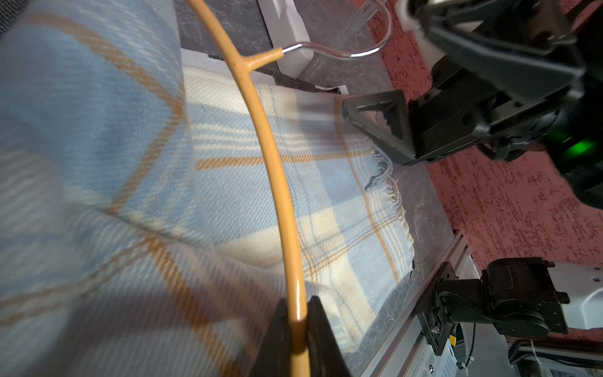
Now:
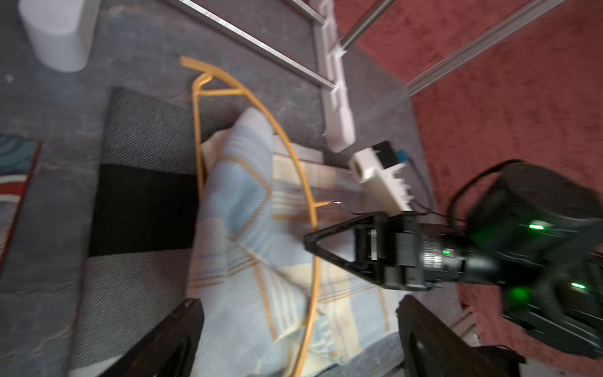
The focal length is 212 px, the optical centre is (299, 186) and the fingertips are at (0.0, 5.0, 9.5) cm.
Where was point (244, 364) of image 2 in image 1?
out of view
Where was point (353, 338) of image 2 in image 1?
[362, 303]
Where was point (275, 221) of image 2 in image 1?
[207, 170]
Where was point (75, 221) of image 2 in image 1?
out of view
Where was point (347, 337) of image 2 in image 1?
[355, 306]
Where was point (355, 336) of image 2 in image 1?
[364, 301]
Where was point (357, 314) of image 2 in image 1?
[360, 272]
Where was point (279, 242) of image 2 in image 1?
[218, 198]
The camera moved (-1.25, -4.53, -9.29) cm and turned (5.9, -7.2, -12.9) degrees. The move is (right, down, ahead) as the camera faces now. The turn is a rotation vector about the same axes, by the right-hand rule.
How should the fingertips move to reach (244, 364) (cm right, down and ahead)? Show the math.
Same point in image 1: out of view, so can't triangulate
Depth by eye ≈ 16.4 cm
Right of the camera ≈ -4.3 cm
Down from the camera ≈ 12.9 cm
From the fingertips = (right, down, depth) - fingertips = (-4.3, 12.9, 16.4) - (0.0, 5.0, 9.5) = (-4.3, 7.9, 6.9) cm
Would the fingertips close on that exact spot? no
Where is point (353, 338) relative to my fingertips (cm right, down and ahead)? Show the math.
Same point in image 1: (362, 303)
Lens distortion: small, but non-square pixels can throw off triangulation
Depth by eye ≈ 28.9 cm
Right of the camera ≈ 7.5 cm
Down from the camera ≈ 19.4 cm
From the fingertips = (right, down, depth) - fingertips = (7.5, 19.4, 28.9) - (0.0, 5.0, 9.5) = (7.5, 14.4, 19.4) cm
Would the fingertips close on that exact spot? no
